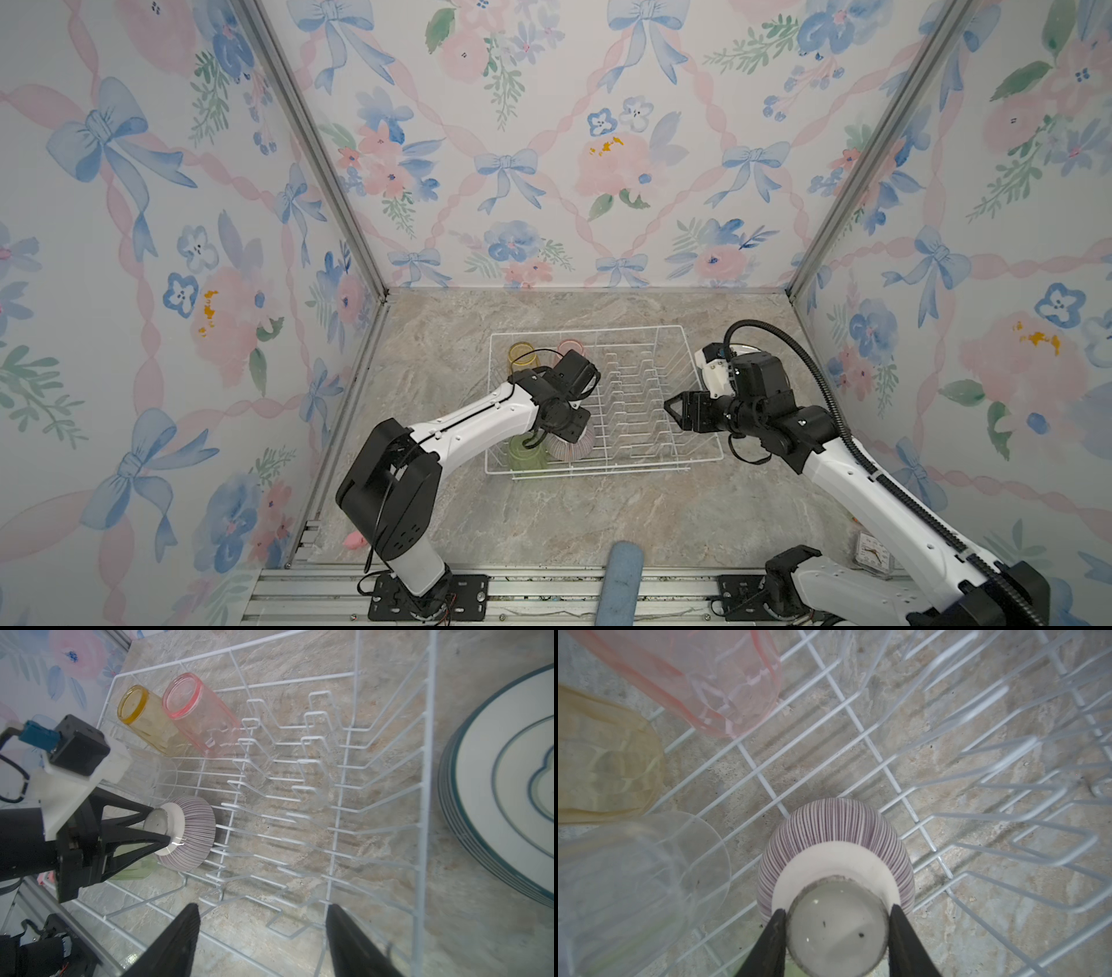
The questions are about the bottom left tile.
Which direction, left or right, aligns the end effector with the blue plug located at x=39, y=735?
left
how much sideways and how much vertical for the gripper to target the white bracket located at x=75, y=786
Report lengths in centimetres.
15.1 cm left and 2.7 cm up
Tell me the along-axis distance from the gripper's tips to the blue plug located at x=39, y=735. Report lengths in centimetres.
8.0 cm
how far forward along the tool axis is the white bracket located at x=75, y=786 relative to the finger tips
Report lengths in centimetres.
8.8 cm
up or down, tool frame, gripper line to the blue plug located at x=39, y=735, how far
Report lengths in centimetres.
6.7 cm up
